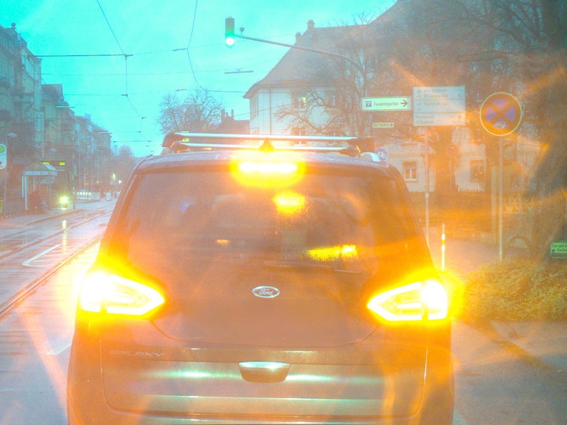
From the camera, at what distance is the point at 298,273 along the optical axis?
5198 millimetres

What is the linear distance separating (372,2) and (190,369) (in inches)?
1211

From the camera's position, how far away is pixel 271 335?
5161mm

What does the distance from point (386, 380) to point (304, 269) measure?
1.92 ft

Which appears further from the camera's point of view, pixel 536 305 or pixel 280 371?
pixel 536 305

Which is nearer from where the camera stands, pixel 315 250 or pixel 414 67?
pixel 315 250

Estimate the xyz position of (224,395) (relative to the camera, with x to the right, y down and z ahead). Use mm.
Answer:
(-247, 761, 5093)

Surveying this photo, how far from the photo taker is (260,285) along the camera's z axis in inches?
204

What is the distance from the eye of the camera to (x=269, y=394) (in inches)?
202

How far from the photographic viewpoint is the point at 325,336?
5.14m

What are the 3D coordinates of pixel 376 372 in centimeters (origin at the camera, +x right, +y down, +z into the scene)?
(40, 67, 517)

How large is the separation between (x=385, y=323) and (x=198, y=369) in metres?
0.82

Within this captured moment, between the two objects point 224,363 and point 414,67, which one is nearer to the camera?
point 224,363

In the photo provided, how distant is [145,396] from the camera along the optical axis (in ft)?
17.1

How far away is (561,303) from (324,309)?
9662 mm

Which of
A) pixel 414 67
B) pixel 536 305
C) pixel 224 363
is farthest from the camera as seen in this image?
pixel 414 67

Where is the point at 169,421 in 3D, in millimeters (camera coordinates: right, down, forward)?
(-483, 881, 5148)

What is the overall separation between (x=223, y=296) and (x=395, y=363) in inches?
30.9

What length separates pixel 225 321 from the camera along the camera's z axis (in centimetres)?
522

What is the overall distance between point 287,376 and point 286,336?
6.7 inches

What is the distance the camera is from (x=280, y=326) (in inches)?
206

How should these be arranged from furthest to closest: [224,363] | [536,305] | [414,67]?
[414,67] > [536,305] > [224,363]

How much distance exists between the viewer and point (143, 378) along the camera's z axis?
16.9 ft
